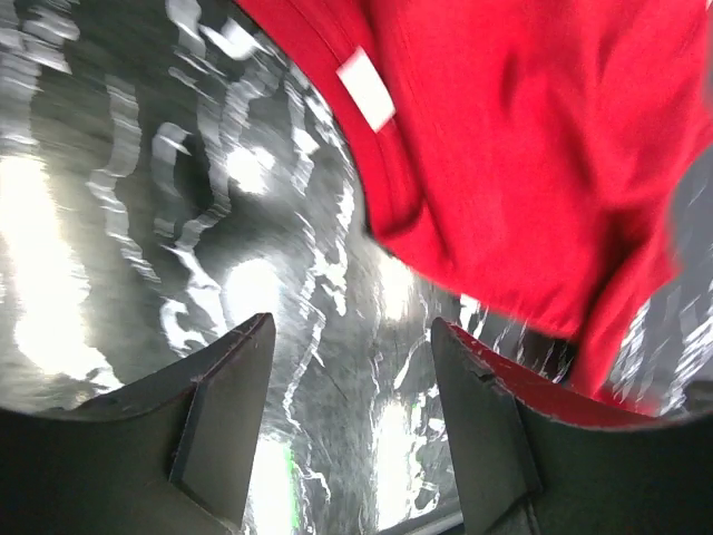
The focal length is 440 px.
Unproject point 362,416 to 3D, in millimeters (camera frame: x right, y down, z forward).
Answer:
(3, 90, 270)

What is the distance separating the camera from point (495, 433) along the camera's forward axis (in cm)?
8.6

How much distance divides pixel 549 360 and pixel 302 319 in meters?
0.21

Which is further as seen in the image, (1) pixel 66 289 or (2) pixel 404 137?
(2) pixel 404 137

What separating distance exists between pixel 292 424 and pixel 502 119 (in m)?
0.21

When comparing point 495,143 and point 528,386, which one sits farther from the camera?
point 495,143

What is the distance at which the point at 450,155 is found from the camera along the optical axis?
8.95 inches

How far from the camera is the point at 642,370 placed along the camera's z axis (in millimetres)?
401

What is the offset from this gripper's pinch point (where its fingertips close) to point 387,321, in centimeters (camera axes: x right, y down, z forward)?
(1.9, 1.0, 10.7)

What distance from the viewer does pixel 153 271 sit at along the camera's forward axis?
192 millimetres

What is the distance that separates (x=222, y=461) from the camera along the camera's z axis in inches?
3.78

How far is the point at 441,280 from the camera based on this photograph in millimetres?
261

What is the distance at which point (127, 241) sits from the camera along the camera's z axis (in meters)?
0.18

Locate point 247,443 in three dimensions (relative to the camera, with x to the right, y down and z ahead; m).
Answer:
(-0.030, 0.047, 0.118)

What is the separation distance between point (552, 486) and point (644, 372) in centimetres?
42.4

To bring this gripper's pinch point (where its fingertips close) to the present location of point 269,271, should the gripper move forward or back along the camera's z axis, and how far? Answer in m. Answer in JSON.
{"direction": "forward", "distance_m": 0.067}

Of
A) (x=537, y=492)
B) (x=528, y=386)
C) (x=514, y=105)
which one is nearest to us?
(x=537, y=492)

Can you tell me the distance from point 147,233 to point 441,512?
295 mm

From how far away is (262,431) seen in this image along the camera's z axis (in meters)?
0.24

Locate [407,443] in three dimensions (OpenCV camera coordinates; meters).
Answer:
(0.033, 0.116, 0.294)

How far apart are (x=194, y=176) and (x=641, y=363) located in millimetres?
412

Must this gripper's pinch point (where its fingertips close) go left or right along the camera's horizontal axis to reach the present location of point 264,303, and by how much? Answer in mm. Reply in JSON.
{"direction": "left", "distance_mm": 45}

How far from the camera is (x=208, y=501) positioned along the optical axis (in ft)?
0.29

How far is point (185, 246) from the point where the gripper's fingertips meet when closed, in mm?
94

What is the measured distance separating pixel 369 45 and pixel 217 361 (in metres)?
0.16

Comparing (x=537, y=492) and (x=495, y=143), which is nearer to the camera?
(x=537, y=492)

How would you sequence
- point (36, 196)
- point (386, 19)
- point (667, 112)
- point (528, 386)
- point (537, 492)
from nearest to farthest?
point (537, 492)
point (528, 386)
point (36, 196)
point (386, 19)
point (667, 112)
